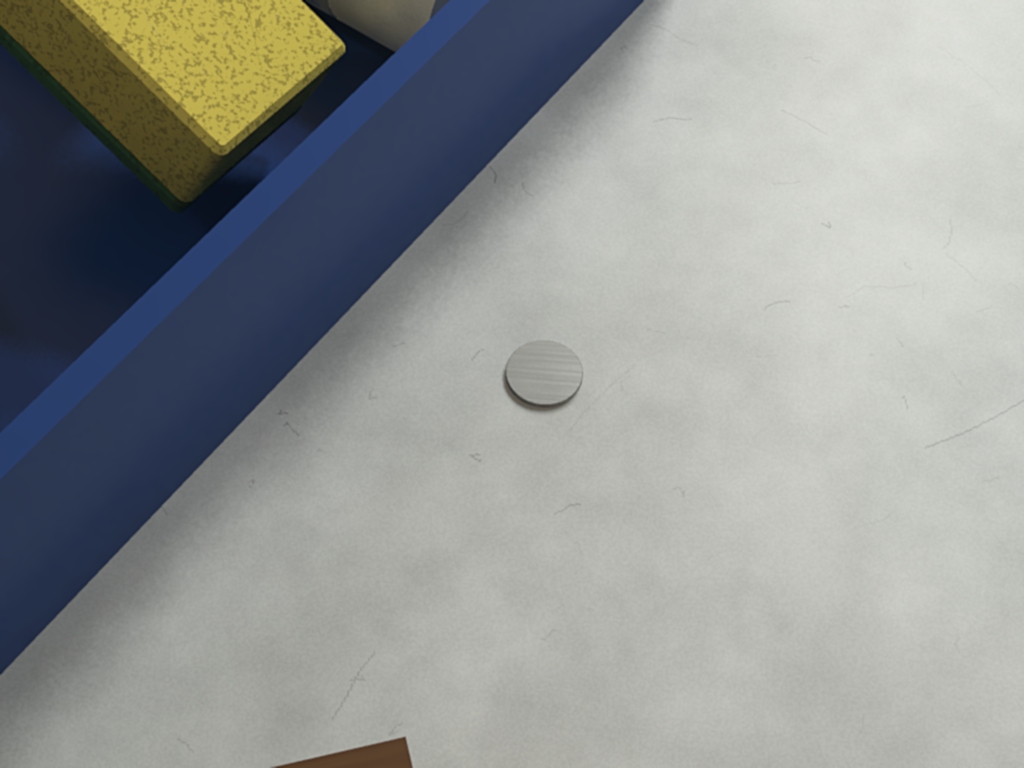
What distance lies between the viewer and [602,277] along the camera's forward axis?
55.3cm

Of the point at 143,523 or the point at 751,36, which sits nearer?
the point at 143,523

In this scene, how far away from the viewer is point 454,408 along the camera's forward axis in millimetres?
526

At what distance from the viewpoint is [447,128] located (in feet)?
1.75

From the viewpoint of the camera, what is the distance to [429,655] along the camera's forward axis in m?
0.48

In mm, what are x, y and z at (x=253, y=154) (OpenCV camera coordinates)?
(-83, -74, 572)

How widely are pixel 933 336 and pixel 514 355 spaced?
0.424 ft

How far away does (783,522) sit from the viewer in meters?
0.51

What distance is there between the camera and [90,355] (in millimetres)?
444

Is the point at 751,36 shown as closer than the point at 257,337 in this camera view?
No

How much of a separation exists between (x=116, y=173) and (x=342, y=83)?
8.0 cm

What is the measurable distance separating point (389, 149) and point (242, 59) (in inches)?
1.96

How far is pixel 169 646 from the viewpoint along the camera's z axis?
1.585 ft

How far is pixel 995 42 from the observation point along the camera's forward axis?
611mm

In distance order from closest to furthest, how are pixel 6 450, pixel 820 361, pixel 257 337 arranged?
1. pixel 6 450
2. pixel 257 337
3. pixel 820 361

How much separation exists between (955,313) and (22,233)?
11.45 inches

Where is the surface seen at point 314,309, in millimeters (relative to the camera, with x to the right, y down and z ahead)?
(-58, -22, 523)
